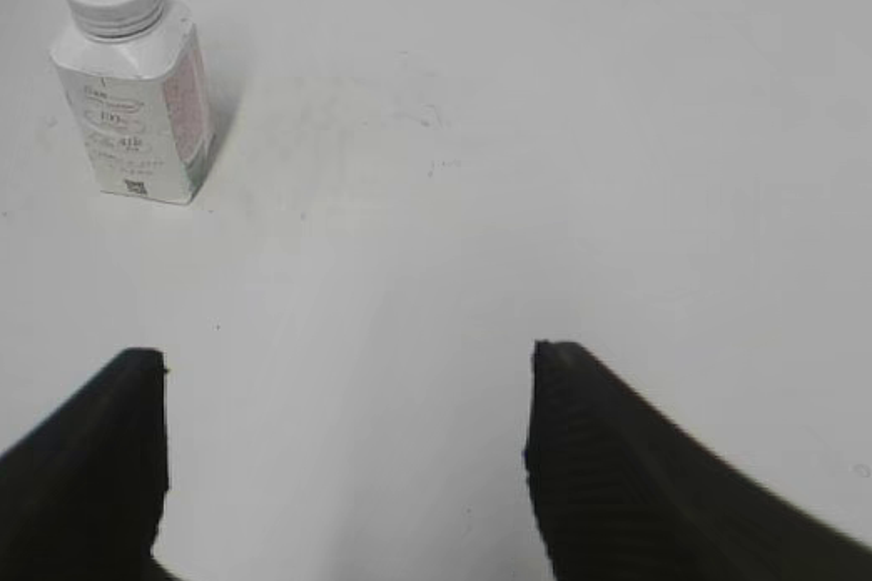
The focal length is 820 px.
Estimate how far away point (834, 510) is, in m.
0.340
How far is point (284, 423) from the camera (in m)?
0.363
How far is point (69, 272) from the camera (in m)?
0.411
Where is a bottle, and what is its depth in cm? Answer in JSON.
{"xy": [126, 55], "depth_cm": 36.2}
